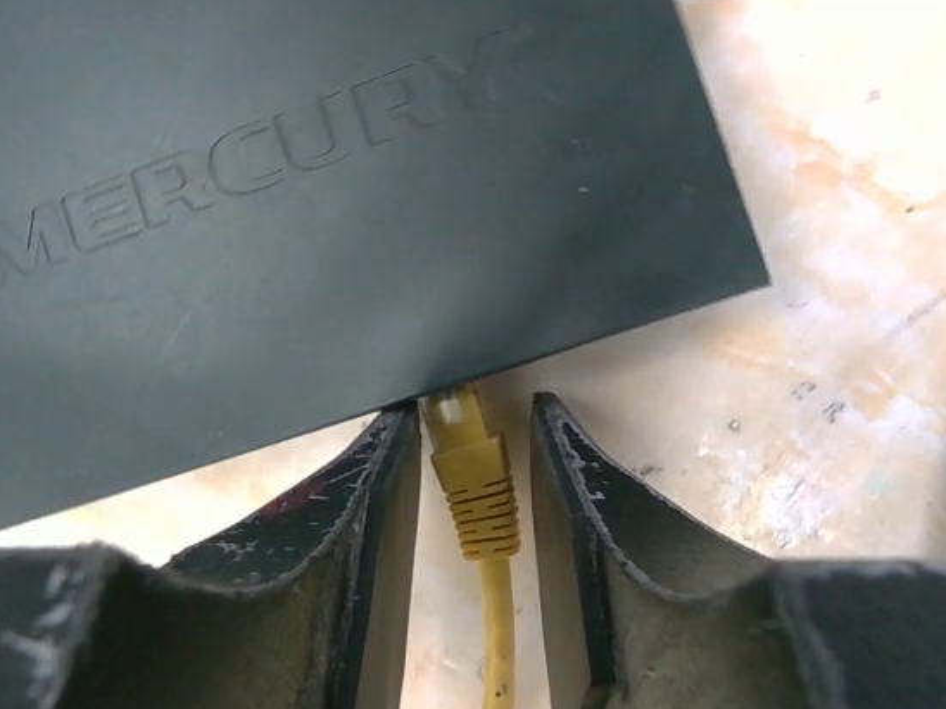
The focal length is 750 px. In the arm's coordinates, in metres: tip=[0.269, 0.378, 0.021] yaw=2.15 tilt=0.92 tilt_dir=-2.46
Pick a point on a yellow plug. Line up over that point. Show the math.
Yellow plug: at (472, 464)
Going straight down, the gripper lands at: (476, 408)
Offset right in the image ≈ 0.002 m
Offset up in the image ≈ -0.008 m
Image right, in the arm's axes = (cos(yaw), sin(yaw)) = (cos(2.15), sin(2.15)) = (-0.547, 0.837)
Image up, in the arm's axes = (-sin(yaw), cos(yaw)) = (-0.837, -0.547)
Move = offset right × image right + offset up × image up = 0.002 × (-0.547, 0.837) + (-0.008) × (-0.837, -0.547) = (0.006, 0.006) m
New position = tip + move = (0.269, 0.378) + (0.006, 0.006) = (0.275, 0.384) m
Distance to move = √(0.006² + 0.006²) = 0.008 m
Lined up before moving (within 0.02 m)? 0.008 < 0.02, so yes
